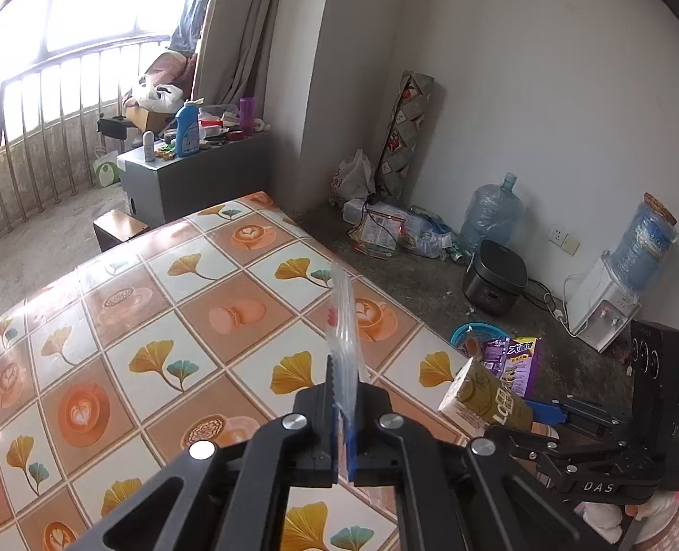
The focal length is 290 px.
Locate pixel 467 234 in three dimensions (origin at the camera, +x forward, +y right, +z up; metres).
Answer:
(1.332, 0.622, 0.209)

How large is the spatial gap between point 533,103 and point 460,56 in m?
0.427

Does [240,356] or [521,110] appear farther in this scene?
[521,110]

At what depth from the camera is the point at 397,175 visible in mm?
1509

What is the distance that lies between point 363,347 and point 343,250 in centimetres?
98.8

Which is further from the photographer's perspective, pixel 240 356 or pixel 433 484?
pixel 240 356

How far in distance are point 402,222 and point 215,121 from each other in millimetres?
948

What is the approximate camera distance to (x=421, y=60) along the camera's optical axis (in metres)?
1.205

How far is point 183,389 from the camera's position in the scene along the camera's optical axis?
0.711ft

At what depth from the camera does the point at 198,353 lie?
0.812 feet

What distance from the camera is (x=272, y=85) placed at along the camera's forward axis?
113.3 cm

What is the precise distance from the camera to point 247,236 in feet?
1.308

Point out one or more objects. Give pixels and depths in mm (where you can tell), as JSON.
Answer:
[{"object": "grey cabinet", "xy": [194, 175], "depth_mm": 894}, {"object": "clear plastic bag", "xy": [345, 336]}, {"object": "rice cooker", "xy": [494, 284], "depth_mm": 1003}, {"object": "patterned table", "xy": [156, 317], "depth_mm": 268}]

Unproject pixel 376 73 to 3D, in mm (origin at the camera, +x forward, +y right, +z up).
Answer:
(1278, 197, 1076)

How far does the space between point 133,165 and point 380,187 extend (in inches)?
48.37

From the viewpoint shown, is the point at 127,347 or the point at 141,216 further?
the point at 141,216

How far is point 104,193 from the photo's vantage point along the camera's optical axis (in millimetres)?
1420

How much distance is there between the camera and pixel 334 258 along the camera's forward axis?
15.55 inches
